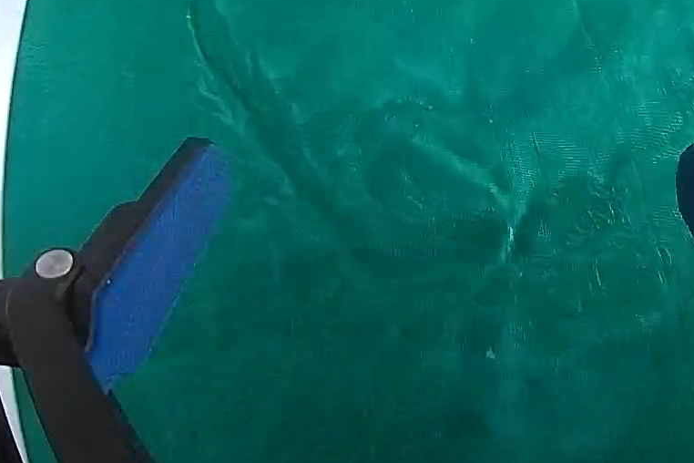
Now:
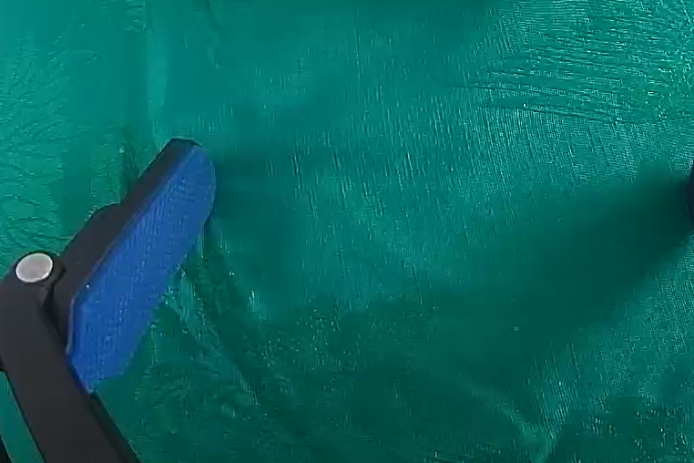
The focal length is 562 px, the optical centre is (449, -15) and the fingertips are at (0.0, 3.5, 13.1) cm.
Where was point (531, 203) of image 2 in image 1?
[500, 33]
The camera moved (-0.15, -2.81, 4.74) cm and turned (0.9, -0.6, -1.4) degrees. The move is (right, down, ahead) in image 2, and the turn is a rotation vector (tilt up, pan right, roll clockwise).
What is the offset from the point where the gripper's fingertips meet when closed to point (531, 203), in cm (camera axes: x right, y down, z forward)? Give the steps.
Match in image 1: (500, 33)
Lens distortion: significant, but it mostly cancels in the depth
With the camera's turn undone = (500, 33) rotated by (-0.9, 0.6, 1.4) degrees = (505, 43)
Shift in y = 43 − 203 = -160 px
Pixels from centre = 43 − (-15) = 58 px
Depth = (focal length × move down − pixels from centre × move ahead) / shift = (562 × (-2.81) − 58 × 4.74) / (-160) = (-1579.22 − 274.92) / (-160) = -1854.14 / (-160) = 11.6 cm
Right of the camera ≈ 1.8 cm
Down from the camera ≈ 4.8 cm
Offset = (right, down, depth) − fingertips = (1.8, 4.8, 11.6) − (0.0, 3.5, 13.1) = (1.8, 1.3, -1.5) cm
Between the fingers? yes
